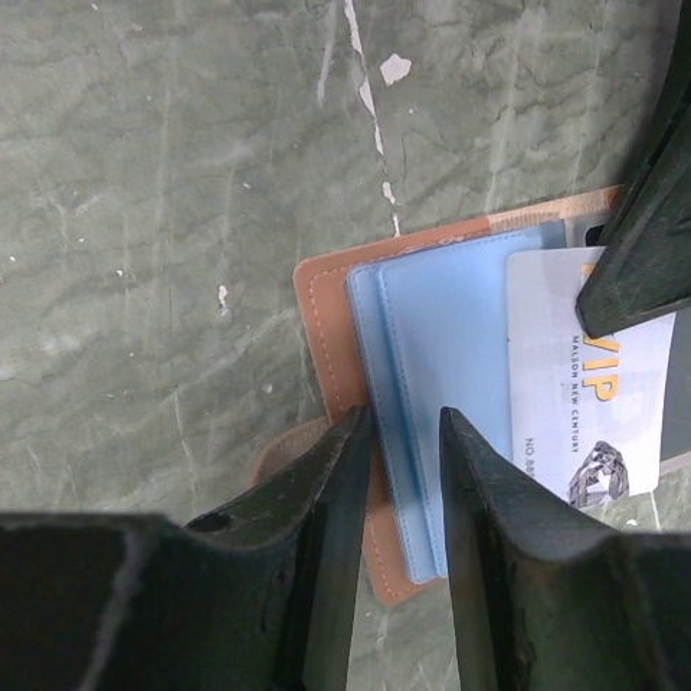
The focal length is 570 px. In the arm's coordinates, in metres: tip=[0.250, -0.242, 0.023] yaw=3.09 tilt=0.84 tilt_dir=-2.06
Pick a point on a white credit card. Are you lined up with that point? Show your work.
White credit card: pixel (598, 418)
Going straight down, the gripper lands at: (399, 412)
Offset right in the picture ≈ 0.065 m
Offset up in the picture ≈ -0.007 m
Picture right, in the arm's axes = (cos(yaw), sin(yaw)) = (cos(3.09), sin(3.09)) = (-0.999, 0.052)
Picture up, in the arm's axes = (-sin(yaw), cos(yaw)) = (-0.052, -0.999)
Move = offset right × picture right + offset up × picture up = 0.065 × (-0.999, 0.052) + (-0.007) × (-0.052, -0.999) = (-0.065, 0.010) m
Target = tip + move = (0.250, -0.242) + (-0.065, 0.010) = (0.185, -0.232) m
Length of the move = √((-0.065)² + 0.010²) = 0.066 m
Lined up (within 0.02 m)? 0.066 ≥ 0.02, so no
